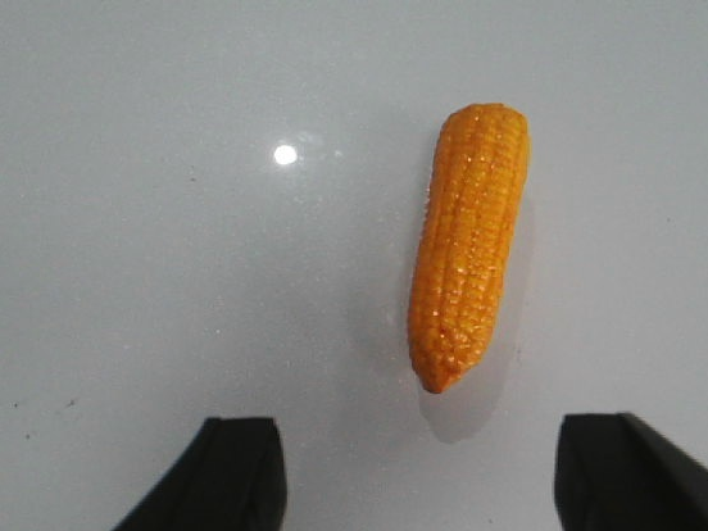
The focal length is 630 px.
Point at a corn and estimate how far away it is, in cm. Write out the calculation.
Pixel: (481, 154)
Edges: (440, 392), (491, 104)
Apparent size = √((491 − 440)² + (392 − 104)²) = 292 px
Real size ≈ 13.3 cm
Depth = focal length × real size / apparent size = 630 × 13.3 / 292 = 28.7 cm
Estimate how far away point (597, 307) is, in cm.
30.5
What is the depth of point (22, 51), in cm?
34.3
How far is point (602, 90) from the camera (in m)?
0.348
